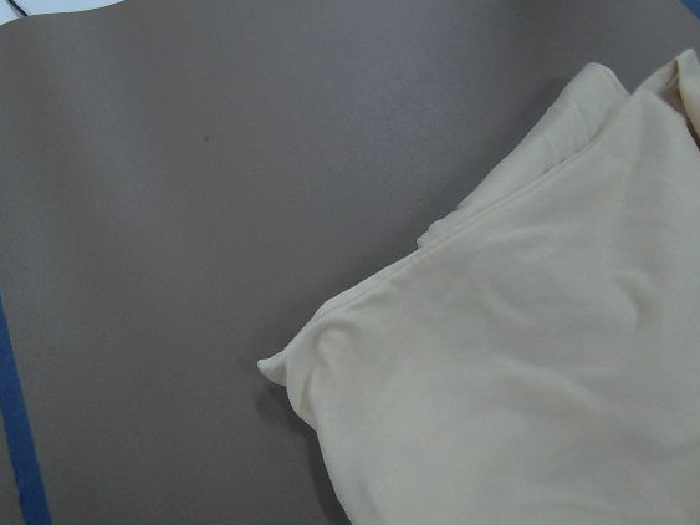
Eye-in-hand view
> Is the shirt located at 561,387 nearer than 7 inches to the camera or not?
no
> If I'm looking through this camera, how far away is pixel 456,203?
10.9 inches, roughly.
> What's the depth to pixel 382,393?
Approximately 9.5 inches.
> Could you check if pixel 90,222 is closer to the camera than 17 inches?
yes
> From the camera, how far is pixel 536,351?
9.7 inches from the camera.
